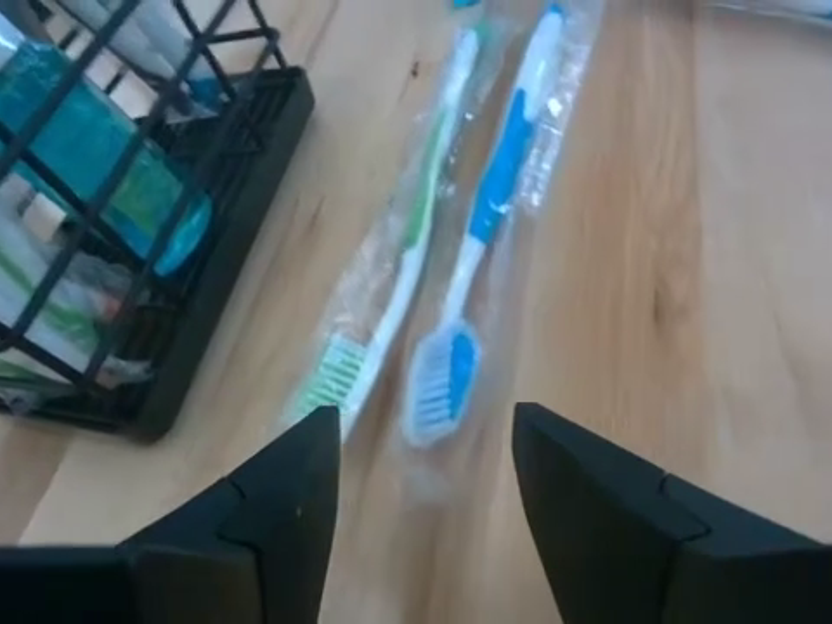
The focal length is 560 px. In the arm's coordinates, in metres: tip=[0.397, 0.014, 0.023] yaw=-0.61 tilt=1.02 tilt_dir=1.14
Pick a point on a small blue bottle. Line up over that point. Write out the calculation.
Small blue bottle: at (9, 68)
Spot straight below the gripper: (462, 474)
Offset right in the image ≈ -0.085 m
Offset up in the image ≈ 0.075 m
Image right, in the arm's axes = (cos(yaw), sin(yaw)) = (cos(-0.61), sin(-0.61)) = (0.820, -0.573)
Image up, in the arm's axes = (-sin(yaw), cos(yaw)) = (0.573, 0.820)
Move = offset right × image right + offset up × image up = -0.085 × (0.820, -0.573) + 0.075 × (0.573, 0.820) = (-0.027, 0.110) m
Goal = tip + move = (0.397, 0.014) + (-0.027, 0.110) = (0.370, 0.124) m
Distance to move = √((-0.027)² + 0.110²) = 0.113 m
Lined up before the move (within 0.02 m)? 0.113 ≥ 0.02, so no
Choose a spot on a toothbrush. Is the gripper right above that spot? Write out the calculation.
Toothbrush: at (449, 352)
Spot straight below the gripper: (462, 474)
Offset right in the image ≈ 0.000 m
Offset up in the image ≈ 0.029 m
Image right, in the arm's axes = (cos(yaw), sin(yaw)) = (cos(-0.61), sin(-0.61)) = (0.820, -0.573)
Image up, in the arm's axes = (-sin(yaw), cos(yaw)) = (0.573, 0.820)
Move = offset right × image right + offset up × image up = 0.000 × (0.820, -0.573) + 0.029 × (0.573, 0.820) = (0.017, 0.024) m
Goal = tip + move = (0.397, 0.014) + (0.017, 0.024) = (0.414, 0.038) m
Distance to move = √(0.017² + 0.024²) = 0.029 m
Lined up (within 0.02 m)? 0.029 ≥ 0.02, so no
